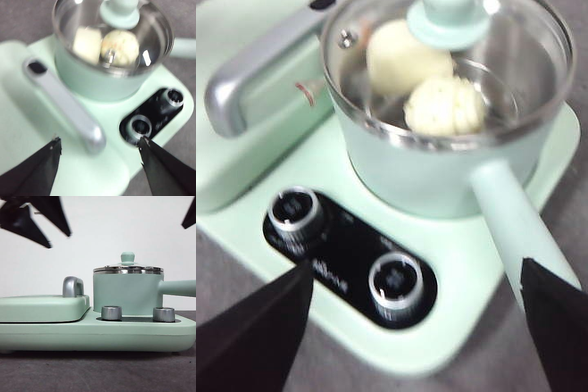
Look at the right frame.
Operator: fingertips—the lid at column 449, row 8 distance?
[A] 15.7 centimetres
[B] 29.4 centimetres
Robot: A
